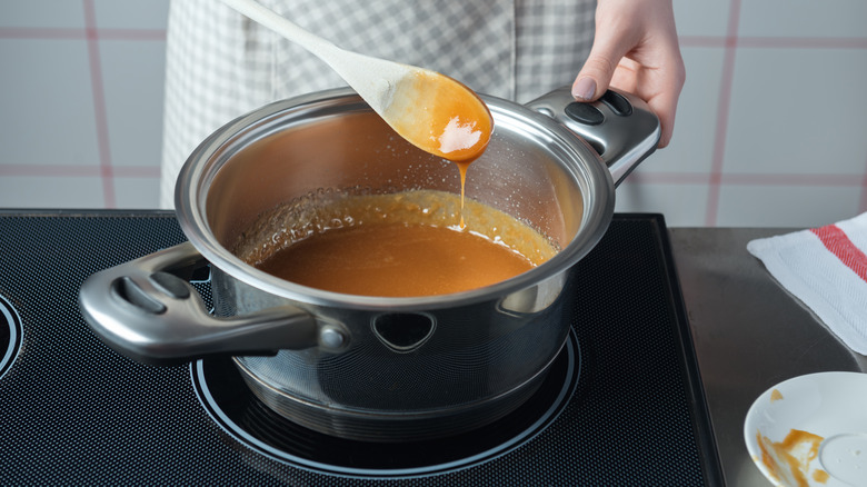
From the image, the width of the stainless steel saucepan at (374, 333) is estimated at 17.0 cm.
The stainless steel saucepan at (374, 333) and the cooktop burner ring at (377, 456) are 8.3 cm apart.
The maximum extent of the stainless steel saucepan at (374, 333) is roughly 28.6 cm.
